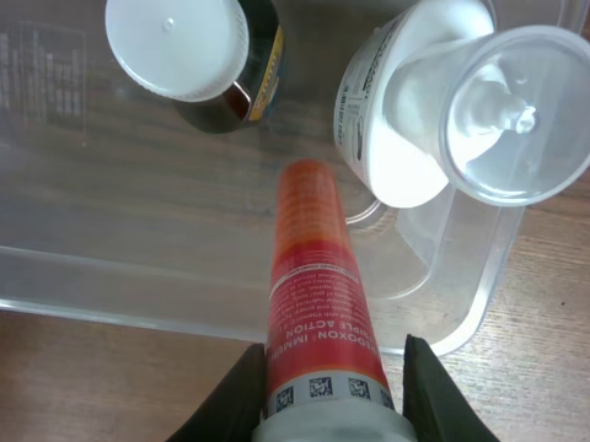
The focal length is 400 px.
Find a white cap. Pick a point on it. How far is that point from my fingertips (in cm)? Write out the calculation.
Where the fingertips would meet: at (313, 366), depth: about 9.5 cm
White cap: at (177, 38), depth: about 9.0 cm
Forward = object depth - fingertip depth = 9.0 - 9.5 = -0.5 cm
Right of the fingertips: about -3.1 cm
Down from the fingertips: about -7.6 cm
Straight-line distance = sqrt(forward^2 + right^2 + down^2) = sqrt((-0.5)^2 + (-3.1)^2 + (-7.6)^2) = 8.2 cm
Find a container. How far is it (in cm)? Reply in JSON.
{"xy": [101, 210], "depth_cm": 21.9}
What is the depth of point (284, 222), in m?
0.14
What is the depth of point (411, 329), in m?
0.14
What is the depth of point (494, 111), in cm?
7.0
